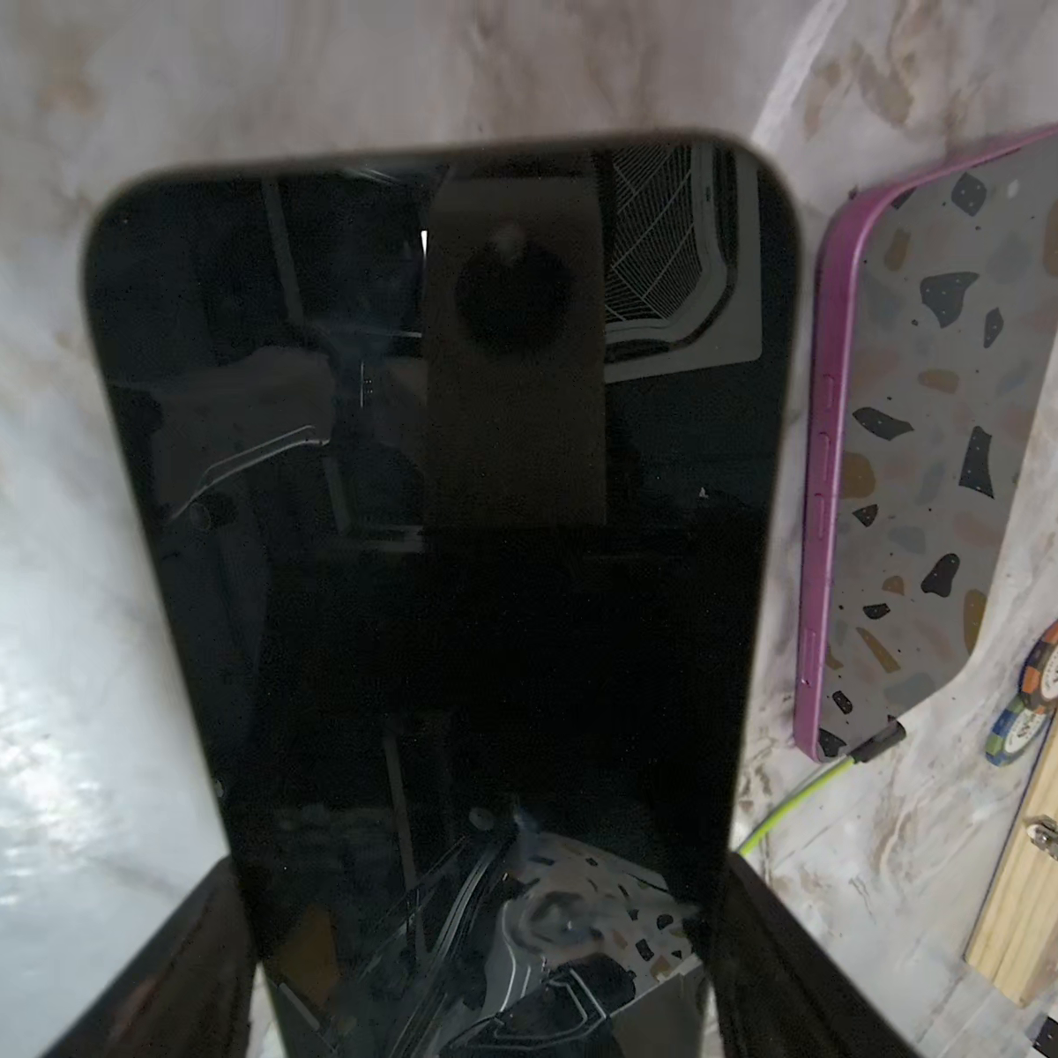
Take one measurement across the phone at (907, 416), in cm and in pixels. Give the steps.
Actual size ≈ 14.4 cm
Endpoints: (822, 759), (974, 150)
Size in pixels = sqrt((974 - 822)^2 + (759 - 150)^2) = 628 px
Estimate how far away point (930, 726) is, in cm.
21.7
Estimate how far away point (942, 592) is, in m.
0.169
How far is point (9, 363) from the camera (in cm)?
7.3
